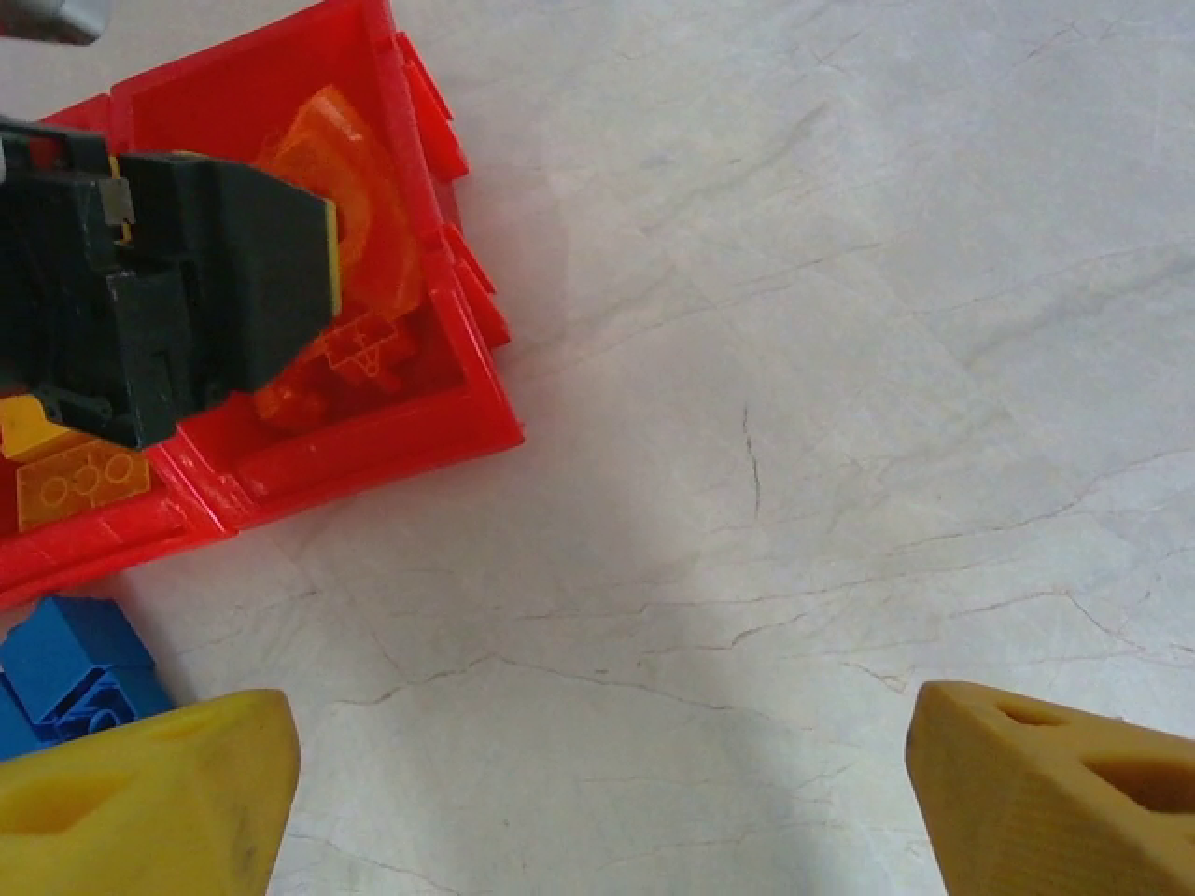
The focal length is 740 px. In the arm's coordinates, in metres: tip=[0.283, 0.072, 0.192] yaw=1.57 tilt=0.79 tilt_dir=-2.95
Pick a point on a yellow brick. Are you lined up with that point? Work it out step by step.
Yellow brick: pixel (75, 488)
Spot straight below the gripper: (694, 699)
Gap right in the image ≈ -0.255 m
Gap up in the image ≈ 0.085 m
Image right, in the arm's axes = (cos(yaw), sin(yaw)) = (cos(1.57), sin(1.57)) = (0.001, 1.000)
Image up, in the arm's axes = (-sin(yaw), cos(yaw)) = (-1.000, 0.001)
Move = gap right · image right + gap up · image up = -0.255 · (0.001, 1.000) + 0.085 · (-1.000, 0.001) = (-0.085, -0.255) m
New position = tip + move = (0.283, 0.072) + (-0.085, -0.255) = (0.198, -0.183) m
Length of the move = √((-0.085)² + (-0.255)²) = 0.269 m
Lined up (within 0.02 m)? 0.269 ≥ 0.02, so no
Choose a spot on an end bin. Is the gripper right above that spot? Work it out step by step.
End bin: pixel (374, 460)
Spot straight below the gripper: (694, 699)
Gap right in the image ≈ -0.109 m
Gap up in the image ≈ 0.084 m
Image right, in the arm's axes = (cos(yaw), sin(yaw)) = (cos(1.57), sin(1.57)) = (0.001, 1.000)
Image up, in the arm's axes = (-sin(yaw), cos(yaw)) = (-1.000, 0.001)
Move = gap right · image right + gap up · image up = -0.109 · (0.001, 1.000) + 0.084 · (-1.000, 0.001) = (-0.084, -0.109) m
New position = tip + move = (0.283, 0.072) + (-0.084, -0.109) = (0.199, -0.037) m
Length of the move = √((-0.084)² + (-0.109)²) = 0.138 m
Lined up (within 0.02 m)? 0.138 ≥ 0.02, so no
